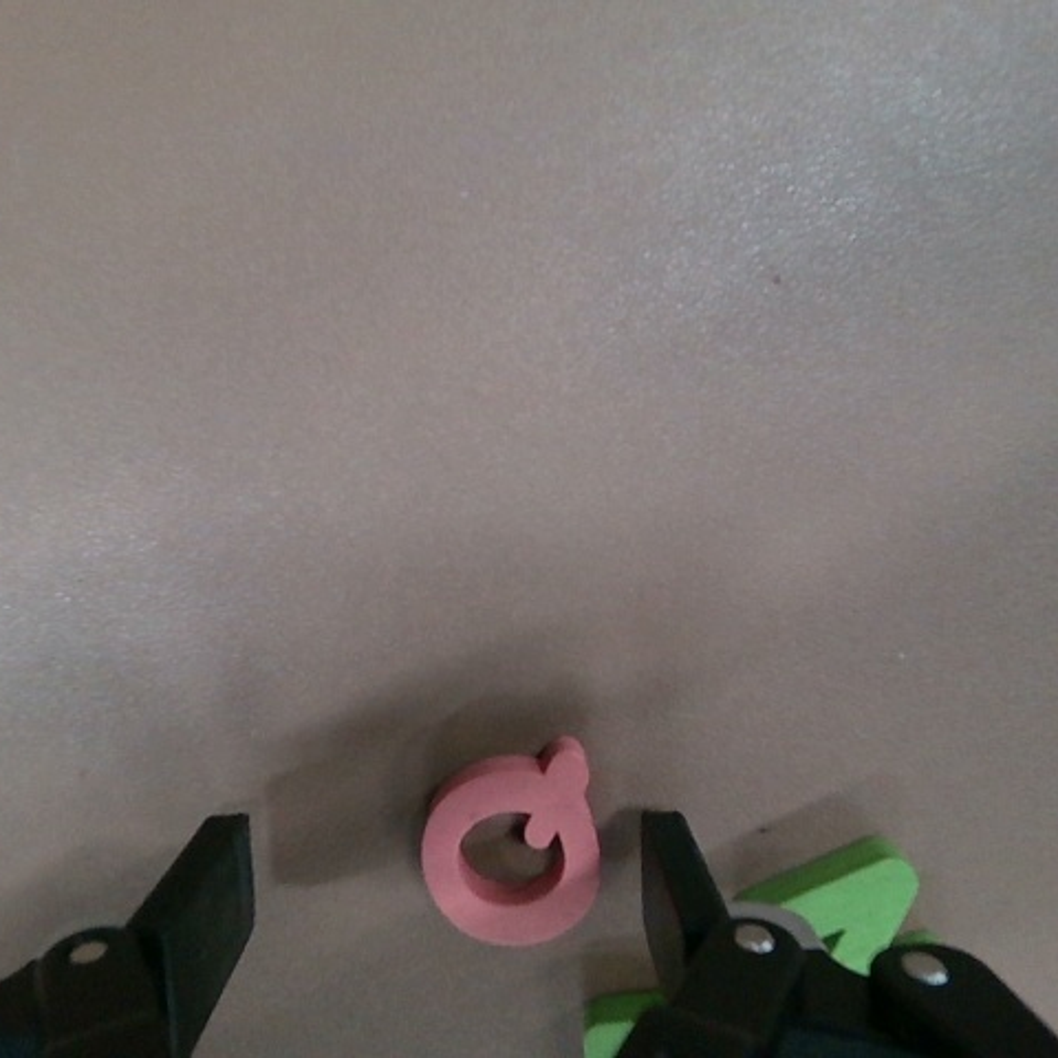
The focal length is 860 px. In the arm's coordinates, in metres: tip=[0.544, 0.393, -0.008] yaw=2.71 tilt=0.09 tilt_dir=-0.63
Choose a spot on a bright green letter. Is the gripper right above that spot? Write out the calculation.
Bright green letter: pixel (825, 907)
Spot straight below the gripper: (444, 843)
Offset right in the image ~ 0.069 m
Offset up in the image ~ -0.006 m
Image right, in the arm's axes = (cos(yaw), sin(yaw)) = (cos(2.71), sin(2.71)) = (-0.908, 0.418)
Image up, in the arm's axes = (-sin(yaw), cos(yaw)) = (-0.418, -0.908)
Move = offset right * image right + offset up * image up = 0.069 * (-0.908, 0.418) + (-0.006) * (-0.418, -0.908) = (-0.060, 0.034) m
Goal = tip + move = (0.544, 0.393) + (-0.060, 0.034) = (0.484, 0.427) m
Length of the move = sqrt((-0.060)**2 + 0.034**2) = 0.069 m
Lined up (within 0.02 m)? 0.069 >= 0.02, so no
